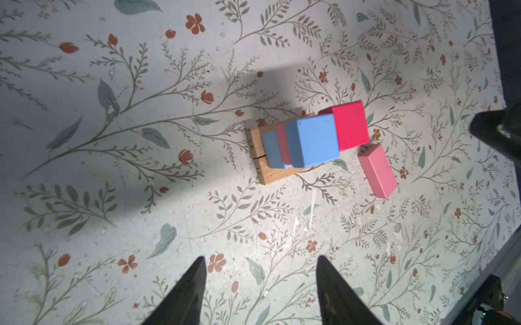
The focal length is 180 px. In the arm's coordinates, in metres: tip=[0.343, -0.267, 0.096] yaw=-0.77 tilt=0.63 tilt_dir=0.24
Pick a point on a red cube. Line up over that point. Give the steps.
Red cube: at (350, 126)
Spot straight below the gripper: (226, 226)
Offset right in the image ~ 0.071 m
Offset up in the image ~ 0.076 m
Image right, in the arm's axes = (cos(yaw), sin(yaw)) = (cos(-0.77), sin(-0.77)) = (0.718, -0.696)
Image up, in the arm's axes = (-sin(yaw), cos(yaw)) = (0.696, 0.718)
Move = offset right * image right + offset up * image up = 0.071 * (0.718, -0.696) + 0.076 * (0.696, 0.718) = (0.104, 0.005) m
New position = tip + move = (0.343, -0.267) + (0.104, 0.005) = (0.447, -0.262) m
Distance to move = sqrt(0.104**2 + 0.005**2) = 0.104 m
Lined up before moving (within 0.02 m)? 0.104 >= 0.02, so no
